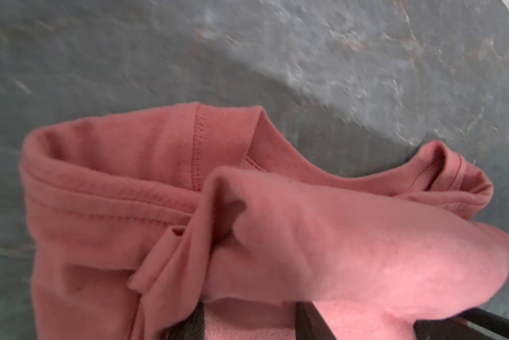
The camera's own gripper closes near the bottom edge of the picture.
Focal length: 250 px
The fabric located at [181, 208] is located 4.8cm from the end effector's fingertips.
